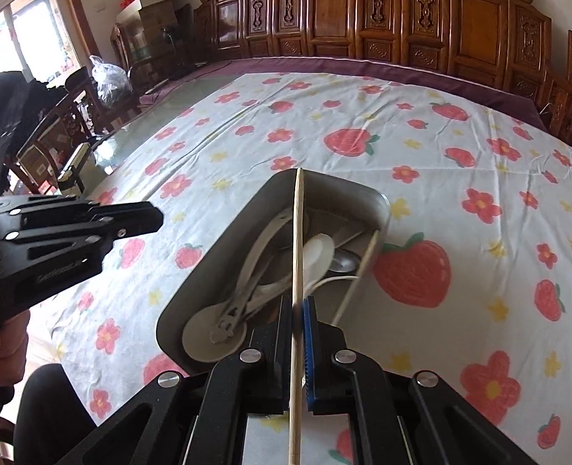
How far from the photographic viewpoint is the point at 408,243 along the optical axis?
0.802ft

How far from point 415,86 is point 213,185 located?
0.50 metres

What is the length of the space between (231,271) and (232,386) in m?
0.18

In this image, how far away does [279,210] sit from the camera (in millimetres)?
285

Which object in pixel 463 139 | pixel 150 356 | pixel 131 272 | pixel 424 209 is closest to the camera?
pixel 150 356

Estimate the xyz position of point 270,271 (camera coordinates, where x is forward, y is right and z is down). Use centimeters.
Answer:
(25.0, -1.5, 3.7)

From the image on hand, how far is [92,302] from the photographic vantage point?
27.0 cm

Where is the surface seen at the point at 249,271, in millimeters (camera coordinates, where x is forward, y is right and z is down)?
(231, -32, 34)

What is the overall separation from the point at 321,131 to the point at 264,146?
0.311ft

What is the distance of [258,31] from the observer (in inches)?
47.10

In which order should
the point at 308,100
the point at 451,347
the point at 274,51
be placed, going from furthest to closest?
the point at 274,51, the point at 308,100, the point at 451,347

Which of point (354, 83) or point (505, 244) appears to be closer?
point (505, 244)

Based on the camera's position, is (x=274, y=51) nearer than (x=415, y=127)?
No

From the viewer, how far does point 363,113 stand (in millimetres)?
421

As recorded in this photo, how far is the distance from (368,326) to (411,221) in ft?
0.42

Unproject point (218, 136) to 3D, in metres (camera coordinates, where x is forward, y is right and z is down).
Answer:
(0.455, -0.127, -0.179)

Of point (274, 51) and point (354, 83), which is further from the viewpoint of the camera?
point (274, 51)

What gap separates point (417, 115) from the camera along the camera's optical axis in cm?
39.9

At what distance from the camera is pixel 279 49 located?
1.21 m

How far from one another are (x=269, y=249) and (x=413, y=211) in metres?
0.16

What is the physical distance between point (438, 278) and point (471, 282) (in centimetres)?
3.7

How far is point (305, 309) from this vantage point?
0.360 feet

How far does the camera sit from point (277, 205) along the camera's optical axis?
280 millimetres
